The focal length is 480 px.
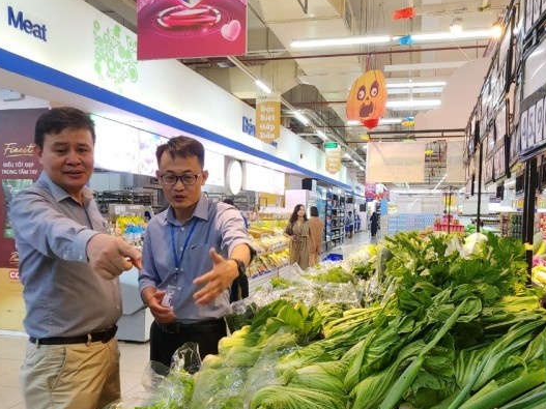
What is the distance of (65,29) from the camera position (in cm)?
621

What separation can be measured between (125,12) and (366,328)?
987cm

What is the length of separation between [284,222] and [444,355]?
10.3 m

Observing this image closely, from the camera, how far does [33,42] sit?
5709 millimetres

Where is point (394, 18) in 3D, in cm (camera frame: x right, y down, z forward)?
(151, -229, 604)

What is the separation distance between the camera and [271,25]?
801cm

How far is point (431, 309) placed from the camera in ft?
4.37

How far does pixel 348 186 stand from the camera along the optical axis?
2933 centimetres

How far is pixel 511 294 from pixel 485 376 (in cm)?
96

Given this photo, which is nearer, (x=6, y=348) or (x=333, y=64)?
(x=6, y=348)

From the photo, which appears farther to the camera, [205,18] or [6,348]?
[6,348]

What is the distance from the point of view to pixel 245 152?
12.0 metres

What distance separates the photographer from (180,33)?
4331 millimetres

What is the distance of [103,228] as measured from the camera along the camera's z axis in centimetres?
248

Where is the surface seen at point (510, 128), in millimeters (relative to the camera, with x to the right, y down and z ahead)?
(1490, -471, 2958)

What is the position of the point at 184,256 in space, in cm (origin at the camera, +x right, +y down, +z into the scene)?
(-47, 29, 260)

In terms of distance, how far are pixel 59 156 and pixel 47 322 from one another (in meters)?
0.72

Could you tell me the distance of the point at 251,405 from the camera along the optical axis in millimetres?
1285

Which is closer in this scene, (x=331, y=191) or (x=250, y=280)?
(x=250, y=280)

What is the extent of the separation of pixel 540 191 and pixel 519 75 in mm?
1044

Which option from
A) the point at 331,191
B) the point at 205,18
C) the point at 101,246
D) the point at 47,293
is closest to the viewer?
the point at 101,246

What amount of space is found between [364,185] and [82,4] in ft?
125

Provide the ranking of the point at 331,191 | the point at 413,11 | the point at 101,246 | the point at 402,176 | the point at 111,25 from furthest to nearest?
the point at 331,191
the point at 402,176
the point at 111,25
the point at 413,11
the point at 101,246
